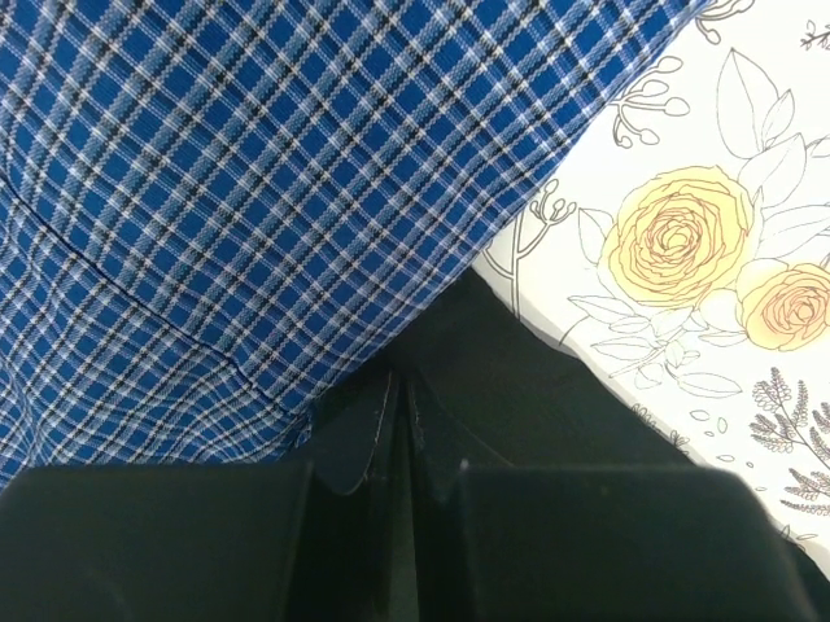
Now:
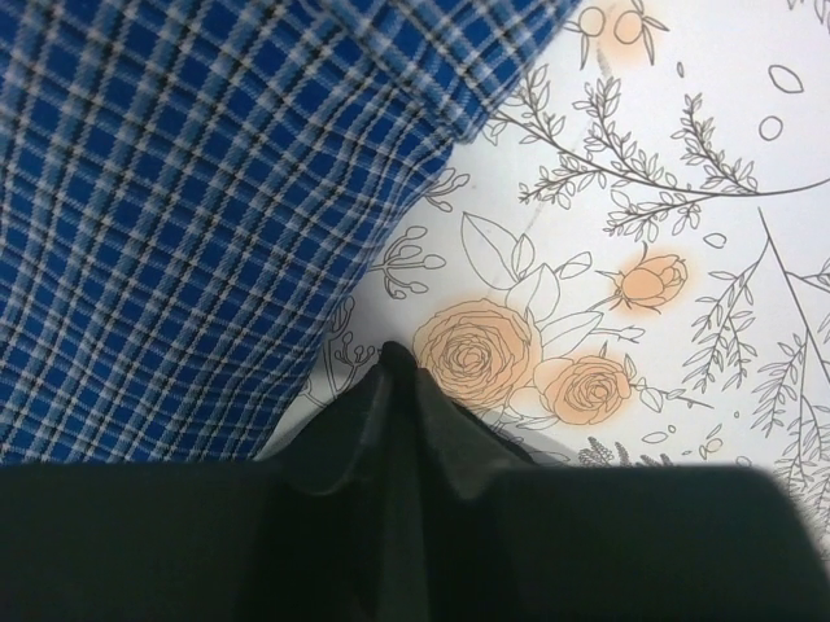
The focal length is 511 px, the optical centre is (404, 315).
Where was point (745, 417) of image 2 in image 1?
out of view
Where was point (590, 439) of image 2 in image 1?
[773, 371]
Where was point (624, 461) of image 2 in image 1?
[800, 406]
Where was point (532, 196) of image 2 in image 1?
[816, 40]
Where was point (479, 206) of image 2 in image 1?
[751, 43]
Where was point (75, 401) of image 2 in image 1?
[297, 144]
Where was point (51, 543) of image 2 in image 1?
on the gripper
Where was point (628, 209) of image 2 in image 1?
out of view
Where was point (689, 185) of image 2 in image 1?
out of view
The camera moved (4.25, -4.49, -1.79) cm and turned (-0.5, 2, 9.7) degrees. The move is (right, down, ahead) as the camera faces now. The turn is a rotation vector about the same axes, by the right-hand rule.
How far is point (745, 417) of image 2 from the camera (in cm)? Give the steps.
Same point in image 1: out of view, so can't triangulate
Depth by eye: about 17.2 cm
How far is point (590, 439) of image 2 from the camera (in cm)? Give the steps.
Same point in image 1: (773, 371)
Lens distortion: small
With the camera's turn undone = (773, 371) rotated by (0.5, -2, -9.7) degrees = (750, 305)
Parallax in x = 750 - 590 = 160 px
Pixels from centre = 750 - 404 = 346 px
Depth = (focal length * move right - pixels from centre * move ahead) / parallax = (511 * 4.25 - 346 * (-1.79)) / 160 = (2171.75 - (-619.34)) / 160 = 2791.09 / 160 = 17.4 cm
